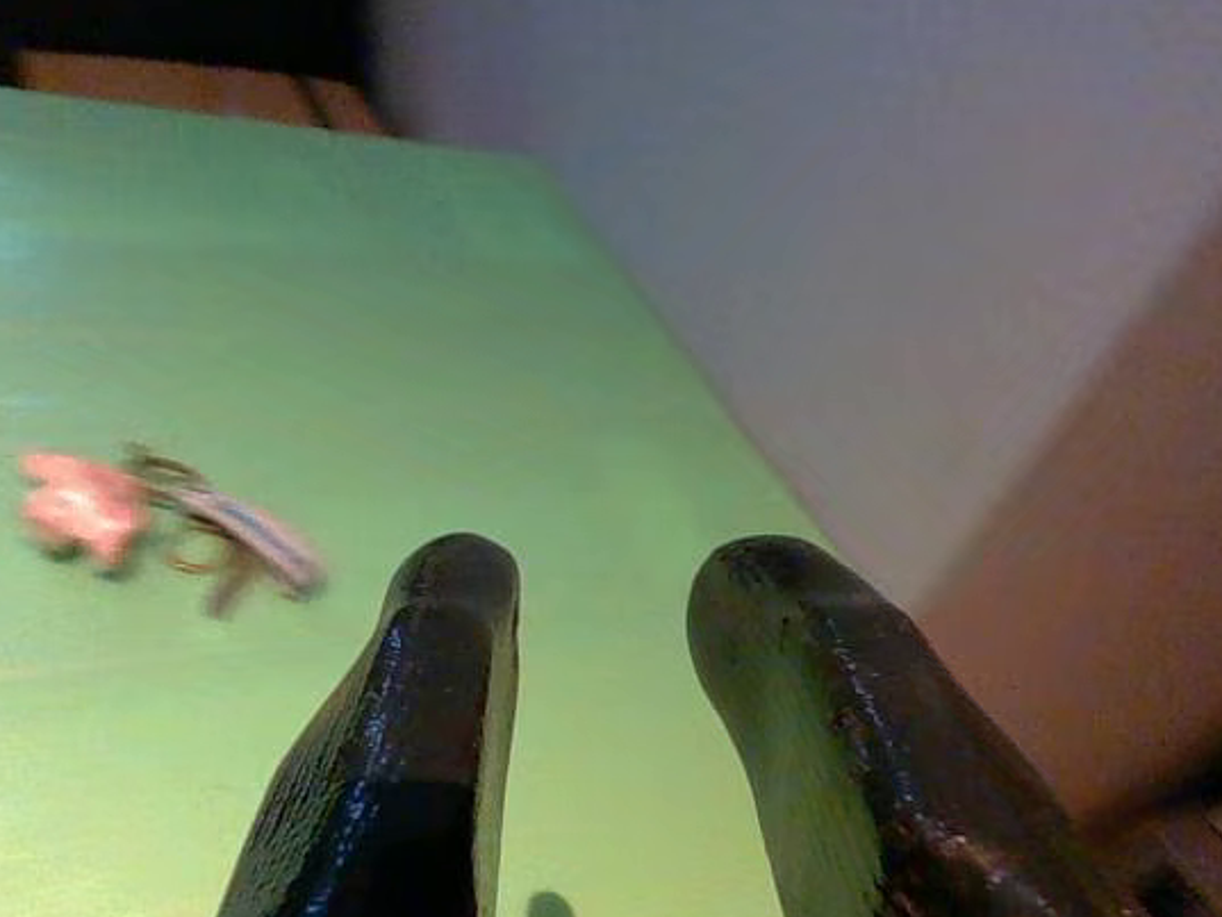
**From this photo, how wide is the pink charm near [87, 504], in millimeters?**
Approximately 38 mm

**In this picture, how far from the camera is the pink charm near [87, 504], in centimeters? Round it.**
Approximately 30 cm

